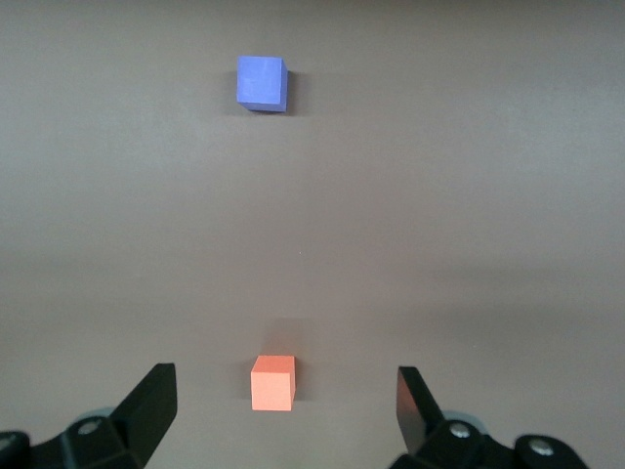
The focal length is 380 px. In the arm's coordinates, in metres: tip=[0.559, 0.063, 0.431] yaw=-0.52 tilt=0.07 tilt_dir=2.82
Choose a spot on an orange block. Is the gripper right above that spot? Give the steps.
Orange block: pixel (274, 370)
Going straight down, the gripper lands at: (323, 238)
Offset right in the image ≈ -0.075 m
Offset up in the image ≈ -0.202 m
Image right, in the arm's axes = (cos(yaw), sin(yaw)) = (cos(-0.52), sin(-0.52)) = (0.868, -0.497)
Image up, in the arm's axes = (-sin(yaw), cos(yaw)) = (0.497, 0.868)
Move = offset right · image right + offset up · image up = -0.075 · (0.868, -0.497) + (-0.202) · (0.497, 0.868) = (-0.165, -0.138) m
New position = tip + move = (0.559, 0.063) + (-0.165, -0.138) = (0.394, -0.075) m
Length of the move = √((-0.165)² + (-0.138)²) = 0.215 m
Lined up (within 0.02 m)? 0.215 ≥ 0.02, so no
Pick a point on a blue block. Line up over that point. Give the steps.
Blue block: pixel (261, 75)
Going straight down, the gripper lands at: (323, 238)
Offset right in the image ≈ -0.078 m
Offset up in the image ≈ 0.229 m
Image right, in the arm's axes = (cos(yaw), sin(yaw)) = (cos(-0.52), sin(-0.52)) = (0.868, -0.497)
Image up, in the arm's axes = (-sin(yaw), cos(yaw)) = (0.497, 0.868)
Move = offset right · image right + offset up · image up = -0.078 · (0.868, -0.497) + 0.229 · (0.497, 0.868) = (0.046, 0.238) m
New position = tip + move = (0.559, 0.063) + (0.046, 0.238) = (0.605, 0.301) m
Length of the move = √(0.046² + 0.238²) = 0.242 m
Lined up before the move (within 0.02 m)? 0.242 ≥ 0.02, so no
